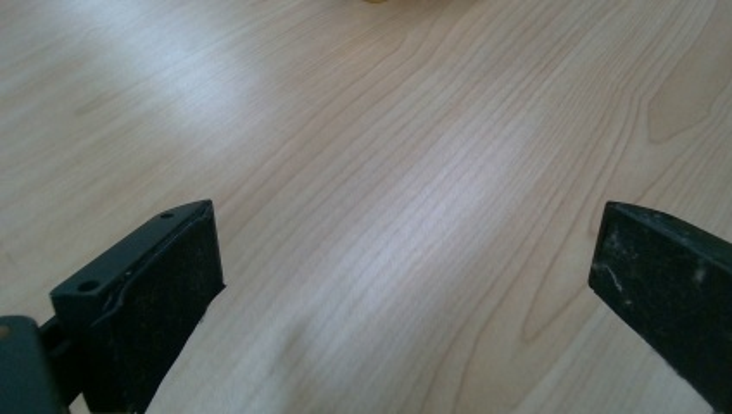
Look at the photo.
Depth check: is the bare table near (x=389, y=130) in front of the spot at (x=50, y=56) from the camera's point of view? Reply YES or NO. YES
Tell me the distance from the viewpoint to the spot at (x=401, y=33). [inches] The depth is 8.2 in.
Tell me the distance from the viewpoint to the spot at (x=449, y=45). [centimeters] Depth: 20.1 cm.
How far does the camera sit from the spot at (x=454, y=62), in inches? 7.6 in or so.
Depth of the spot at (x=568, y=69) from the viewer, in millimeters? Depth: 186 mm.
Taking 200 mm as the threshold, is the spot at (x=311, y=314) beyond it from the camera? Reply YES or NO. NO
